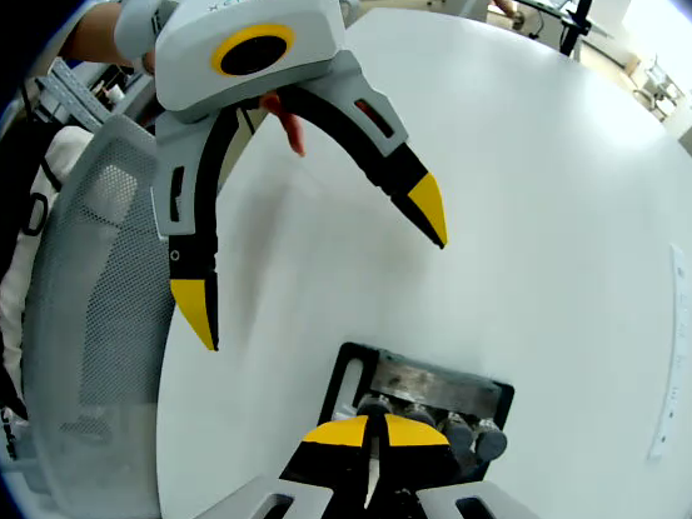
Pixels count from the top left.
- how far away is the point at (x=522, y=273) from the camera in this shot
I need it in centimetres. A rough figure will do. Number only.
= 19
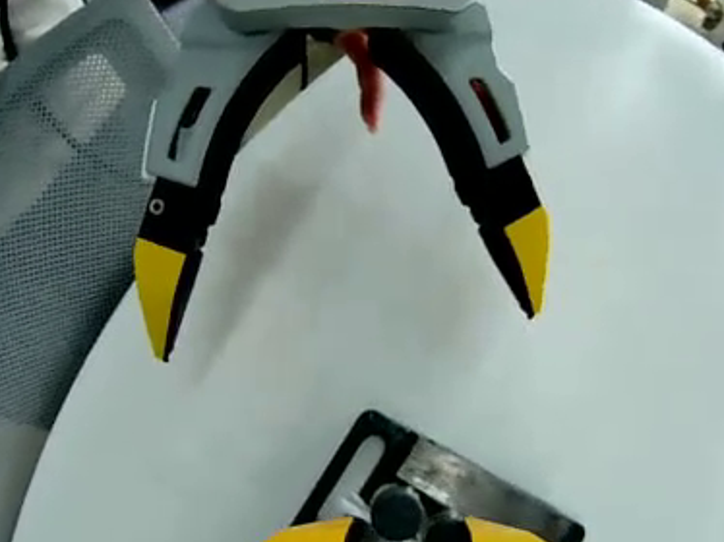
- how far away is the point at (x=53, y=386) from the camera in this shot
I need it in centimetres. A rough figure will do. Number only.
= 24
